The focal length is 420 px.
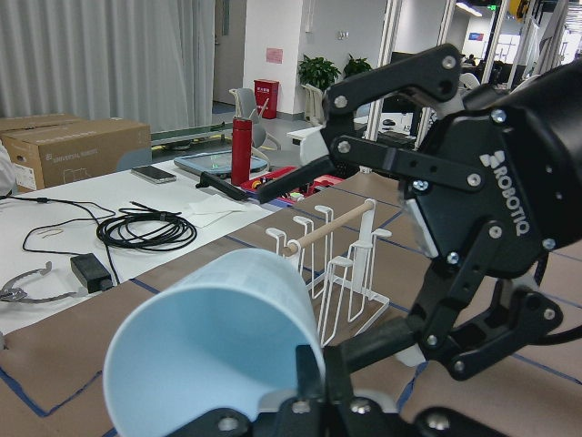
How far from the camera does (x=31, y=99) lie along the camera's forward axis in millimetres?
3215

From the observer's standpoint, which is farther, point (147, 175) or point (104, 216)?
point (147, 175)

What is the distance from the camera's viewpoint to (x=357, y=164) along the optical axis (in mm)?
186

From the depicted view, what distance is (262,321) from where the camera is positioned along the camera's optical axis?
0.22 m

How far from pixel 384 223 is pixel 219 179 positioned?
568mm

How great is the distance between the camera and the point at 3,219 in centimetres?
104.0

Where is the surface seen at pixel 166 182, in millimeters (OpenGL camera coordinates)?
(-414, 124, -1382)

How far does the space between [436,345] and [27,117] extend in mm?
3641

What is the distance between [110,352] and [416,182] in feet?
0.48

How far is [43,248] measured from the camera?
932 mm

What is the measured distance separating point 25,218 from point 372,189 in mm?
951

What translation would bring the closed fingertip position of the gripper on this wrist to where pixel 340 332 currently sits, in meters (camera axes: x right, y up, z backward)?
(0.060, -0.115, -0.488)

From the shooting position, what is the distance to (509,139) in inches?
7.46

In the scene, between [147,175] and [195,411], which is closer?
[195,411]

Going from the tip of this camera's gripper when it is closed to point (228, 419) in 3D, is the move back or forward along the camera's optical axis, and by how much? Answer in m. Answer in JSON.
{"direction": "back", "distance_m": 0.055}

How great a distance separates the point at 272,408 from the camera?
0.12m

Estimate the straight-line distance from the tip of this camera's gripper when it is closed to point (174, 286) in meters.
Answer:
0.07

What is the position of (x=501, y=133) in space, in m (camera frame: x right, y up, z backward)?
(0.093, 0.039, -0.189)

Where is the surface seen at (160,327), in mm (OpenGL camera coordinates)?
(-60, -48, -191)

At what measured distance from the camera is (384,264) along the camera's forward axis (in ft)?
2.84

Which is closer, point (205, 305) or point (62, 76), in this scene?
point (205, 305)

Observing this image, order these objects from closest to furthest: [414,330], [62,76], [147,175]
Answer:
1. [414,330]
2. [147,175]
3. [62,76]

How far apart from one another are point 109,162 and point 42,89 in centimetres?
91.7

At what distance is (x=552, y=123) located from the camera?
0.583 feet

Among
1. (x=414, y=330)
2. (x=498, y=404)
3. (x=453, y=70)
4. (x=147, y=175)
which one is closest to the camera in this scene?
(x=453, y=70)

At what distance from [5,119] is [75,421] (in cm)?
327.4

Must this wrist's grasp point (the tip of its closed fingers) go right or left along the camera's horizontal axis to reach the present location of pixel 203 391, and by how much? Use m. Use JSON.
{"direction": "left", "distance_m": 0.055}
